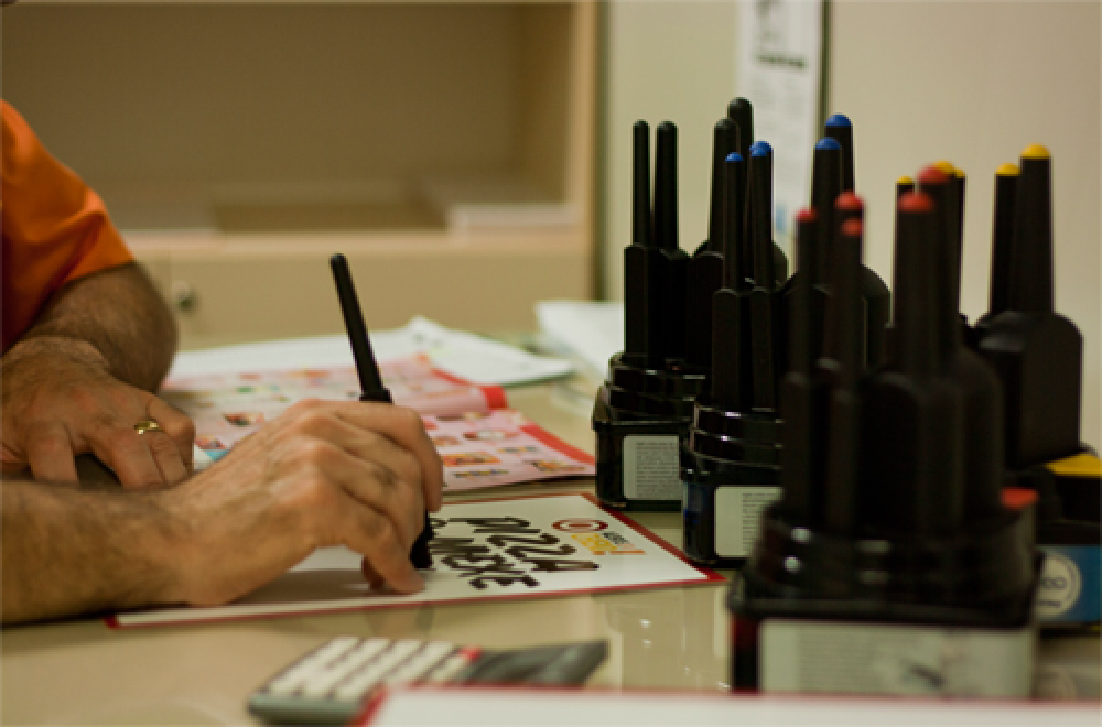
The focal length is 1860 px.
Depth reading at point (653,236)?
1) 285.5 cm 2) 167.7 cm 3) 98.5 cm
3
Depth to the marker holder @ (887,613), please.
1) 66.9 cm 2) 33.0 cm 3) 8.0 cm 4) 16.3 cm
1
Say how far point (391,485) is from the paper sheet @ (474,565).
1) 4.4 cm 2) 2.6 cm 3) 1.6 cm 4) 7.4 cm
4
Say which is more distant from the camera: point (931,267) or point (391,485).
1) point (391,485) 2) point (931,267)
1
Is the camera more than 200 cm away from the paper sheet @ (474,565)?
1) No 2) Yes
1
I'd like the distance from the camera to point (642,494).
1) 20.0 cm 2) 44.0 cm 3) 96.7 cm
3
